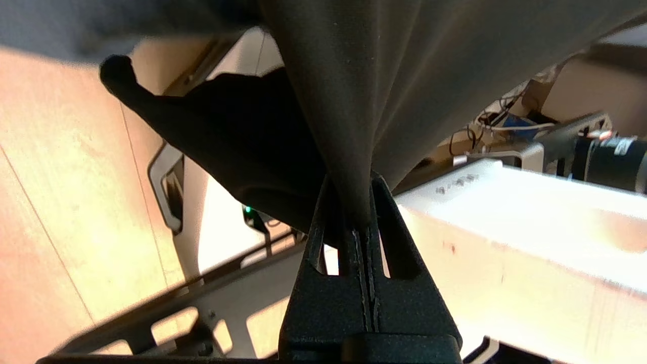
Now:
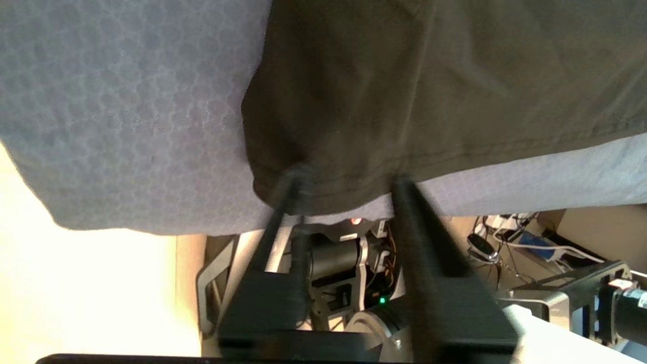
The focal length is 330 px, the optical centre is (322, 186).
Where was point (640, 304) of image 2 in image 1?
[616, 151]
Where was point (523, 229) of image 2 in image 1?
[507, 111]
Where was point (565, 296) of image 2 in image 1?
[540, 148]
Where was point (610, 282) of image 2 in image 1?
[589, 133]
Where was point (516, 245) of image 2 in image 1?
[499, 129]
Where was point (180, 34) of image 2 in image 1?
out of view
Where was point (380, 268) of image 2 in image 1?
hidden
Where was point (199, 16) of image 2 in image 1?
out of view
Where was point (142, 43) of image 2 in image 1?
out of view
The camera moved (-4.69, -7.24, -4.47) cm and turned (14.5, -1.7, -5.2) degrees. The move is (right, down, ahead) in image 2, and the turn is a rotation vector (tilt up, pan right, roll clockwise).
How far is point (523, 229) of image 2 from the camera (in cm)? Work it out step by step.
Match in image 1: (507, 111)
Lens distortion: small
With the camera's turn undone = (507, 111) rotated by (-14.5, 1.7, 5.2) degrees = (519, 212)
Disparity in y = 212 − 229 = -17 px
Pixels from centre = 212 − 186 = 26 px
Depth = (focal length × move down − pixels from centre × move ahead) ÷ disparity = (330 × (-7.24) − 26 × (-4.47)) ÷ (-17) = (-2389.2 − (-116.22)) ÷ (-17) = -2272.98 ÷ (-17) = 133.7 cm
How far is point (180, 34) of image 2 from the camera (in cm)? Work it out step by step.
Match in image 1: out of view, so can't triangulate
Estimated depth ≈ 11.4 cm
